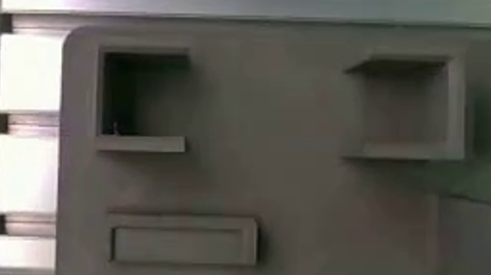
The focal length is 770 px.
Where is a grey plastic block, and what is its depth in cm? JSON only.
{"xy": [137, 239], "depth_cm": 28.4}
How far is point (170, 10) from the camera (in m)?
0.30
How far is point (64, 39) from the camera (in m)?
0.30
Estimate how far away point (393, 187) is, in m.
0.29
